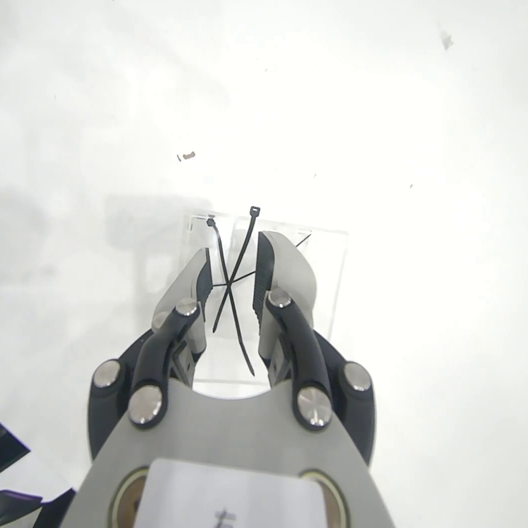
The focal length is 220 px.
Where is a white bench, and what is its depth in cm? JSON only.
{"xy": [44, 124], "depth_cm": 13.8}
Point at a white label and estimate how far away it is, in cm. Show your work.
Pixel: (239, 495)
Endpoints: (142, 494), (324, 494)
Size in pixels = 324 - 142 = 182 px
Real size: about 3.6 cm
Distance = focal length * real size / size in pixels = 220 * 3.6 / 182 = 4.4 cm
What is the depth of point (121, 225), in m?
0.150
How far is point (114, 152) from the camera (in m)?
0.144
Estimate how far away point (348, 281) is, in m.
0.172
